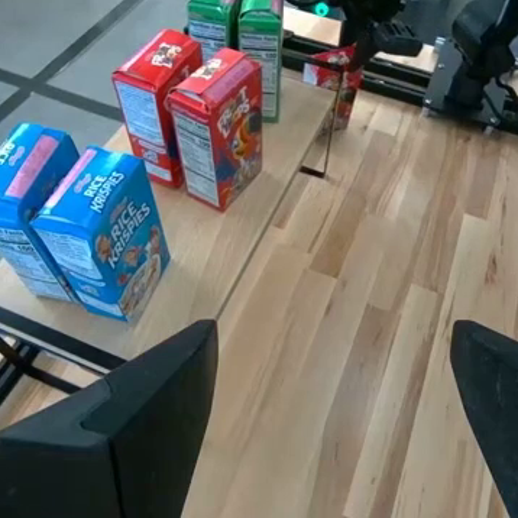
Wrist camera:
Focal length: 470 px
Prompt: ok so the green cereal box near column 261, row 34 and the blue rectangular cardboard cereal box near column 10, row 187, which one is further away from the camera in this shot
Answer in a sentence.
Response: Comparing the blue rectangular cardboard cereal box near column 10, row 187 and the green cereal box near column 261, row 34, the more distant object is the green cereal box.

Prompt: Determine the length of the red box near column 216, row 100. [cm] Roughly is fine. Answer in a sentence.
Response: Based on the photo, the length of the red box near column 216, row 100 is estimated at 13 cm.

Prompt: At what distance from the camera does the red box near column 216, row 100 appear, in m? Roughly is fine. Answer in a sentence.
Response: The red box near column 216, row 100 appears at a camera distance of 0.35 m.

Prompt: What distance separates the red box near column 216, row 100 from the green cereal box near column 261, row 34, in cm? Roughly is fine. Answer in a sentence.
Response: Taking depth into account, the red box near column 216, row 100 and the green cereal box near column 261, row 34 are 12 cm apart.

